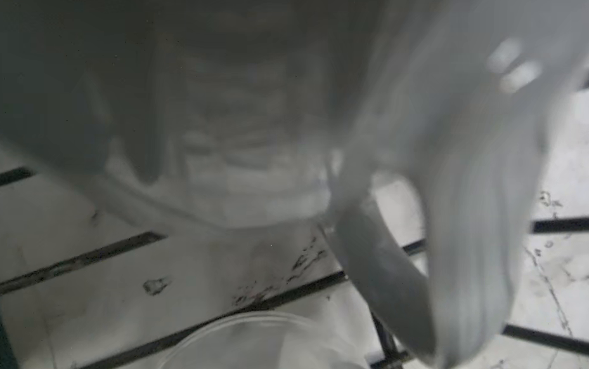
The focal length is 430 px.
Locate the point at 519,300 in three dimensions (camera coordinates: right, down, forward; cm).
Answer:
(7.5, 3.6, 15.0)

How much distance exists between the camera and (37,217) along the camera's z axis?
126 millimetres

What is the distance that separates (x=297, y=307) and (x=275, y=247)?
0.063ft

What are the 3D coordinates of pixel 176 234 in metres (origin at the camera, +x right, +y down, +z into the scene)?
(-0.037, 0.015, 0.131)

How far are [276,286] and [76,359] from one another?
0.214 ft

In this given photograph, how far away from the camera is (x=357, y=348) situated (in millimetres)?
140

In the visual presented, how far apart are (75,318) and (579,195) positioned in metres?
0.171

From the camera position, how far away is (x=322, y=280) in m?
0.139

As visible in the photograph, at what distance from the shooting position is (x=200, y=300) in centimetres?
13.3

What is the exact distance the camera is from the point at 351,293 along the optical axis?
14.1cm

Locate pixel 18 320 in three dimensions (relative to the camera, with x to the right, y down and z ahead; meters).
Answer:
(-0.085, 0.039, 0.124)

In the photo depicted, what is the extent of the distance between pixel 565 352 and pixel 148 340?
138mm

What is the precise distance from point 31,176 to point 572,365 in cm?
18.7

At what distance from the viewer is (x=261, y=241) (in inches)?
5.38

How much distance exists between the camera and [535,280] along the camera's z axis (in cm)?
15.1

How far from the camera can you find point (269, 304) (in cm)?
13.6

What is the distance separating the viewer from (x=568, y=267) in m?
0.153
